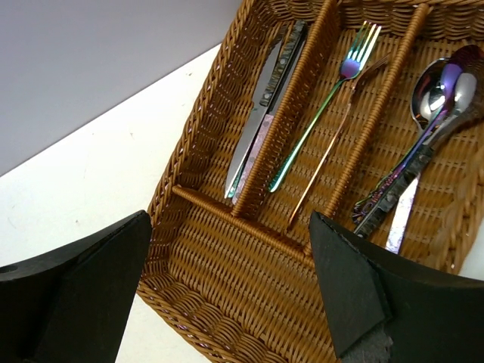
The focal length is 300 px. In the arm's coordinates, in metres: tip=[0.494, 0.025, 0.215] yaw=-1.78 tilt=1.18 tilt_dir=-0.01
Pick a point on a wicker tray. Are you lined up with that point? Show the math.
Wicker tray: at (227, 295)
Where the gripper would land if it went straight down: (315, 241)
Offset right in the image ~ -0.108 m
Offset up in the image ~ -0.060 m
Image right, in the arm's axes = (cos(yaw), sin(yaw)) = (cos(-1.78), sin(-1.78)) = (-0.208, -0.978)
Image up, in the arm's axes = (-sin(yaw), cos(yaw)) = (0.978, -0.208)
Move = offset right * image right + offset up * image up = -0.108 * (-0.208, -0.978) + (-0.060) * (0.978, -0.208) = (-0.036, 0.118) m
Target = tip + move = (0.494, 0.025) + (-0.036, 0.118) = (0.458, 0.143) m
Distance to move = sqrt((-0.036)**2 + 0.118**2) = 0.123 m
Lined up (within 0.02 m)? 0.123 >= 0.02, so no
